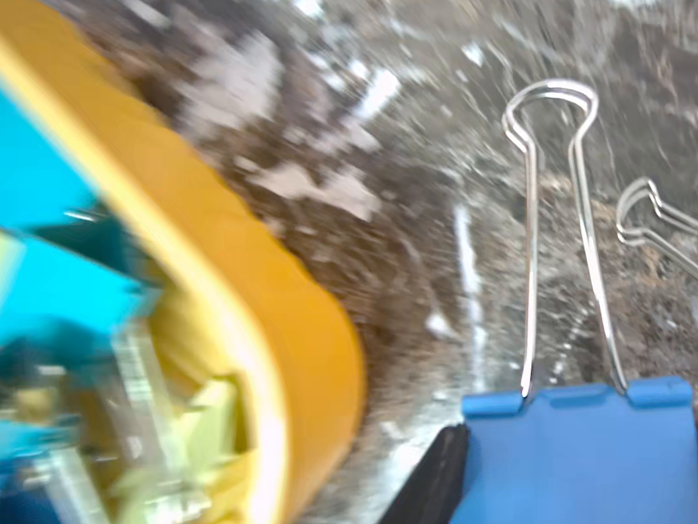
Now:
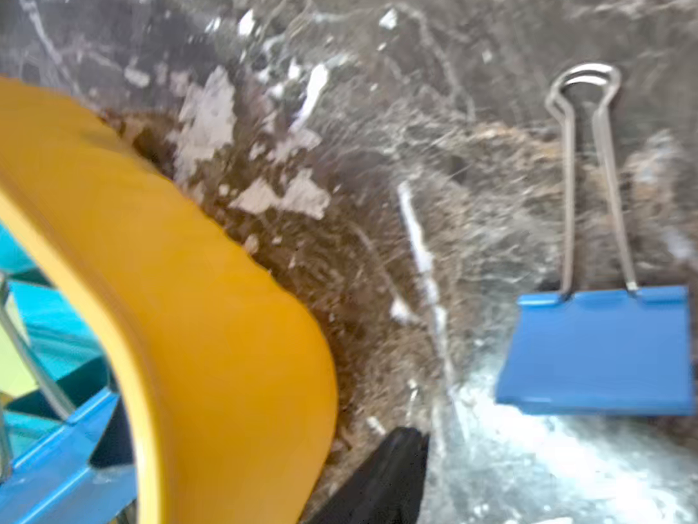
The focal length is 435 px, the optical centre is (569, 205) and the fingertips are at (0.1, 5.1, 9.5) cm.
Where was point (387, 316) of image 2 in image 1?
[422, 327]
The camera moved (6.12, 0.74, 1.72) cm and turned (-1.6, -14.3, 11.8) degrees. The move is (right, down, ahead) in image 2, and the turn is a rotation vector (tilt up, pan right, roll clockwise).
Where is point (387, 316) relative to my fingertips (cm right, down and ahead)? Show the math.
In image 1: (422, 327)
Lens distortion: small
With the camera's turn undone = (422, 327) rotated by (1.6, 14.3, -11.8) degrees = (561, 324)
Parallax in x = 561 − 387 = 174 px
Pixels from centre = 561 − 569 = -8 px
Depth = (focal length × move right − pixels from centre × move ahead) / parallax = (435 × 6.12 − (-8) × 1.72) / 174 = (2662.2 − (-13.76)) / 174 = 2675.96 / 174 = 15.4 cm
Right of the camera ≈ -6.4 cm
Down from the camera ≈ 3.6 cm
Offset = (right, down, depth) − fingertips = (-6.4, 3.6, 15.4) − (0.1, 5.1, 9.5) = (-6.5, -1.5, 5.9) cm
Between the fingers? no
